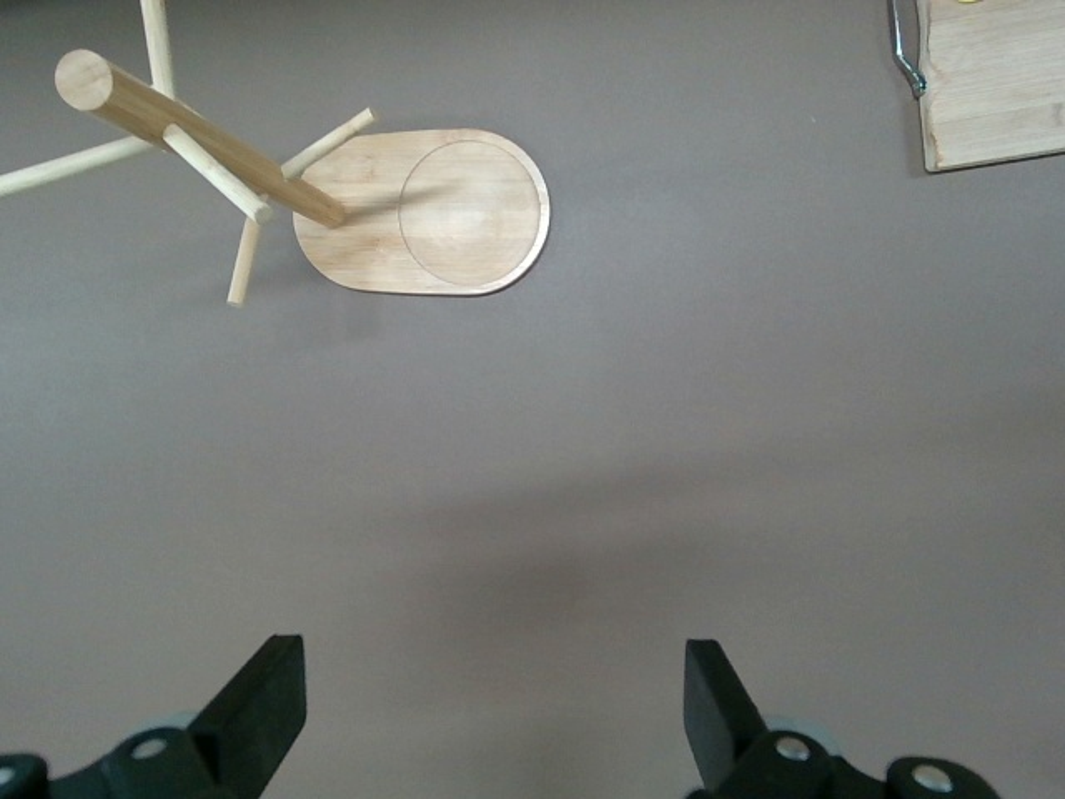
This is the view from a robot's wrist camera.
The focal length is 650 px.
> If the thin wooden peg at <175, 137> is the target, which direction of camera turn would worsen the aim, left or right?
Right
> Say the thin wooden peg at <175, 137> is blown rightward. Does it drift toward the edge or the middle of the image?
The middle
